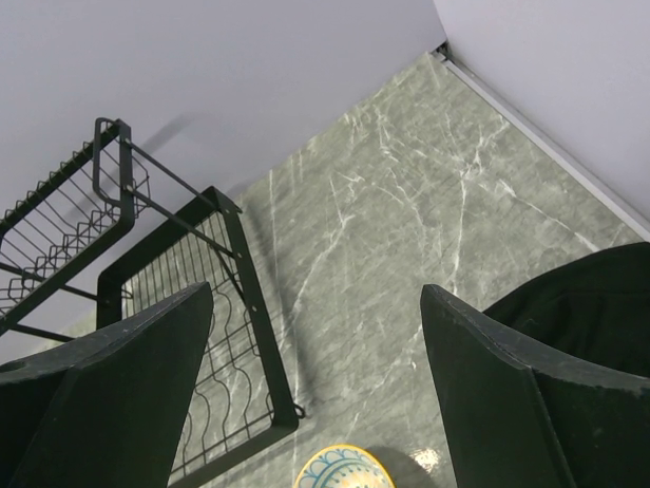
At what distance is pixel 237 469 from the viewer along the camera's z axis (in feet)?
1.685

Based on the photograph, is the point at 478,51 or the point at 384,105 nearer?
the point at 478,51

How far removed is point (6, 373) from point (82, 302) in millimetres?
862

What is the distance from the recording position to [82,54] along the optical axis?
513 mm

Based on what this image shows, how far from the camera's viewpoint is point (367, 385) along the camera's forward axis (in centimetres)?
47.6

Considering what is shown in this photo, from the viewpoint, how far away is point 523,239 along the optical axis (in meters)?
0.458

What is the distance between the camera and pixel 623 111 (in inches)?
14.36

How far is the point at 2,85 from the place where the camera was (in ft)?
1.669

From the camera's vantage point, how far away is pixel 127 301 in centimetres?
77.0

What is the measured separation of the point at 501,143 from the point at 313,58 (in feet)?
0.976

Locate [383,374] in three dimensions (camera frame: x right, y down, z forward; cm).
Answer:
(6.7, 14.8, 47.2)

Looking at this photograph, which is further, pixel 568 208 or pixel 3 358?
pixel 3 358

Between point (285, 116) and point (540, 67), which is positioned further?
point (285, 116)

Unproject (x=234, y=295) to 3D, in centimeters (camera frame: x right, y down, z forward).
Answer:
(-14.0, 7.9, 64.4)

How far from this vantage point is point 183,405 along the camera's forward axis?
0.394 ft

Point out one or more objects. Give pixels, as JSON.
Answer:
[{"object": "black wire dish rack", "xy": [260, 326]}]

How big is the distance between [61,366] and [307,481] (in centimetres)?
41.4

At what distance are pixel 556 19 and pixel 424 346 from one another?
0.345m
